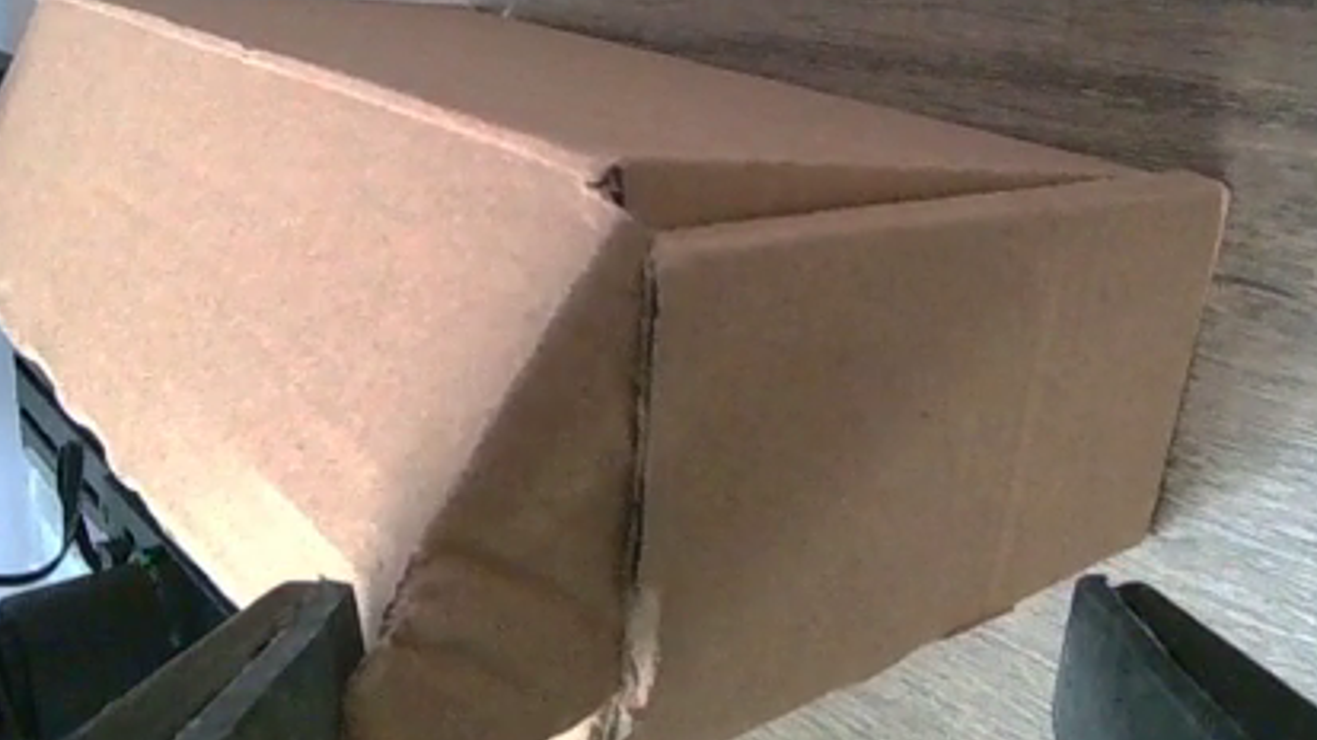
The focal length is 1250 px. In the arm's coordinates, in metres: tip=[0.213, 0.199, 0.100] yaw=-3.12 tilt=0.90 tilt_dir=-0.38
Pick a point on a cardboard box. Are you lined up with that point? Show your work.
Cardboard box: at (677, 387)
Where the gripper would land if lowered vertically: (1276, 423)
Offset right in the picture ≈ -0.007 m
Offset up in the picture ≈ 0.019 m
Picture right, in the arm's axes = (cos(yaw), sin(yaw)) = (cos(-3.12), sin(-3.12)) = (-1.000, -0.022)
Picture up, in the arm's axes = (-sin(yaw), cos(yaw)) = (0.022, -1.000)
Move = offset right × picture right + offset up × picture up = -0.007 × (-1.000, -0.022) + 0.019 × (0.022, -1.000) = (0.007, -0.019) m
New position = tip + move = (0.213, 0.199) + (0.007, -0.019) = (0.220, 0.180) m
Length of the move = √(0.007² + (-0.019)²) = 0.02025 m
Lined up (within 0.02 m)? 0.02025 ≥ 0.02, so no
